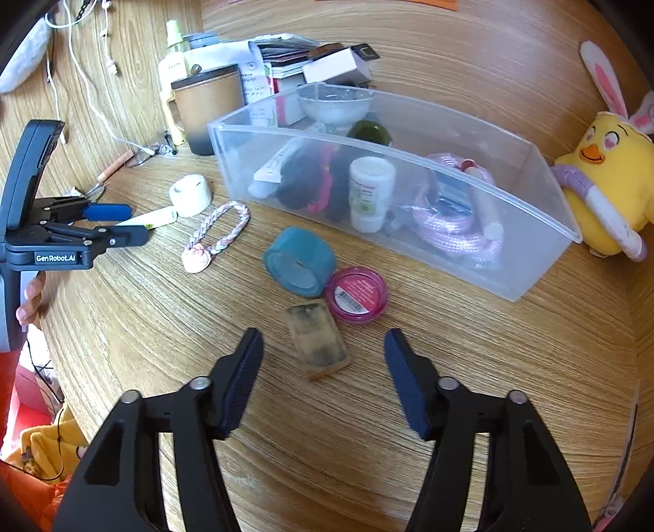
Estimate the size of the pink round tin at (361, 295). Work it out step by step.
Real span ≈ 3.5 cm
Opposite edges: (325, 295), (387, 295)
Apparent span = 387 - 325 = 62 px
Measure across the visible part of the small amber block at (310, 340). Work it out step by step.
Real span ≈ 2.4 cm
Opposite edges: (295, 347), (337, 328)
Apparent span = √((337 - 295)² + (347 - 328)²) = 46 px
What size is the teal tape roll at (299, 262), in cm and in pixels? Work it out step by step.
Real span ≈ 3.6 cm
Opposite edges: (274, 240), (327, 282)
Apparent span = √((327 - 274)² + (282 - 240)²) = 68 px
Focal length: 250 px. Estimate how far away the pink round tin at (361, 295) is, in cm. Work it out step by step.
Distance = focal length · real span / apparent span = 250 · 3.5 / 62 = 14.1 cm
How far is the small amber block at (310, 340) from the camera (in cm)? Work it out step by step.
Distance = focal length · real span / apparent span = 250 · 2.4 / 46 = 13.0 cm
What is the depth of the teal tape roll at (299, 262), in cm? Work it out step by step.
Distance = focal length · real span / apparent span = 250 · 3.6 / 68 = 13.2 cm
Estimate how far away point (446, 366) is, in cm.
12.0
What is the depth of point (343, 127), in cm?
27.0
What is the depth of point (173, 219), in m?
0.199
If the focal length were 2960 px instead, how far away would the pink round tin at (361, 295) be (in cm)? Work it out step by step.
Distance = focal length · real span / apparent span = 2960 · 3.5 / 62 = 167.1 cm
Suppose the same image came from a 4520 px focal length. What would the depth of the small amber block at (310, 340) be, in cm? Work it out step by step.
Distance = focal length · real span / apparent span = 4520 · 2.4 / 46 = 235.8 cm
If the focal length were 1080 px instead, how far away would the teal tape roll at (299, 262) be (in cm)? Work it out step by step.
Distance = focal length · real span / apparent span = 1080 · 3.6 / 68 = 57.2 cm
